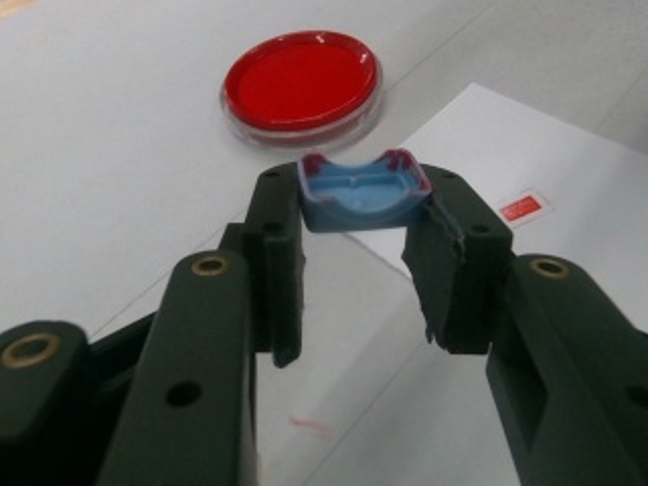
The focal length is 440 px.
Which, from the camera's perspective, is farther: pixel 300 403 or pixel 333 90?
pixel 333 90

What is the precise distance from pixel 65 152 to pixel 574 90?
0.828ft

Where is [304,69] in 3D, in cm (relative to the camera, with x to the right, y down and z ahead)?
(-1.0, -8.6, 21.9)

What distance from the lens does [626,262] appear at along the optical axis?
0.150 meters

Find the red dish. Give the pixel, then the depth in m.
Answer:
(302, 82), 0.214 m

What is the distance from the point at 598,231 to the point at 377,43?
0.156 metres

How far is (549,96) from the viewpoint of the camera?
0.204 meters

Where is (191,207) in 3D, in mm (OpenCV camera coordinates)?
(-58, -15, 192)

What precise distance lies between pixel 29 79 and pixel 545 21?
0.307 m

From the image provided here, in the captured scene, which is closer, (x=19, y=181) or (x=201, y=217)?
(x=201, y=217)

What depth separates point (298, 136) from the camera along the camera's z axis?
194 millimetres

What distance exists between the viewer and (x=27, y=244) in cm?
19.1

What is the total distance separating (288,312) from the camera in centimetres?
7.6

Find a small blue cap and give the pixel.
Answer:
[363, 191]

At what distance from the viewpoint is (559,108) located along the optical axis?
0.198 metres

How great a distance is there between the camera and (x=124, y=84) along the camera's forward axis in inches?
10.08

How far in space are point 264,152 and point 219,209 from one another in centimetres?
3.7

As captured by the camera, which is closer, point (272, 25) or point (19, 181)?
point (19, 181)

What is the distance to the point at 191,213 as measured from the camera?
7.47 inches
